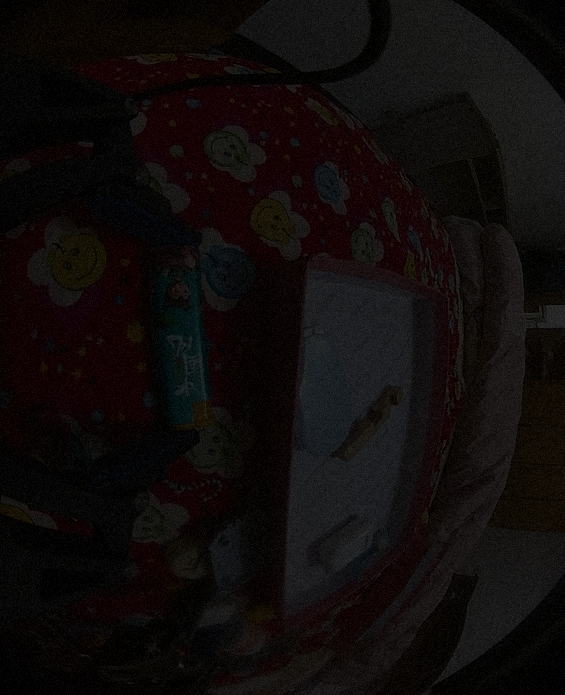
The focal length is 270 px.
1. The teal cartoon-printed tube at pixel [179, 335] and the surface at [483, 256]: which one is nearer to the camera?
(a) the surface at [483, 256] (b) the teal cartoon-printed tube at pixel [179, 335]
b
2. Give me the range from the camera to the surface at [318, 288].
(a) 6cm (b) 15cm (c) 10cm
b
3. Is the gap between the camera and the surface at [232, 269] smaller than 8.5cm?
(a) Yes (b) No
b
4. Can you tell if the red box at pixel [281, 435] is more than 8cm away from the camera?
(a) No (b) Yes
b
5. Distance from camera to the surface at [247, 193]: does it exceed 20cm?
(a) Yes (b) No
b
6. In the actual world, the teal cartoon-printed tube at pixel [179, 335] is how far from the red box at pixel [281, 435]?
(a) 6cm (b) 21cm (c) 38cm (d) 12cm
a
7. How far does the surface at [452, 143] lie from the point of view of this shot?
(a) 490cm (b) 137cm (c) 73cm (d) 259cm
c
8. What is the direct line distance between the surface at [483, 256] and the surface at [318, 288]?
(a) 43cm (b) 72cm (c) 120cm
b
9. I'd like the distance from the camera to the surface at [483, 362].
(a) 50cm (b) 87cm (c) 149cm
a
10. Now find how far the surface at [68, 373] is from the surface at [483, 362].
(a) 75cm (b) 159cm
a
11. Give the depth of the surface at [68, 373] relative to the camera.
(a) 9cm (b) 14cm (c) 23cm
a
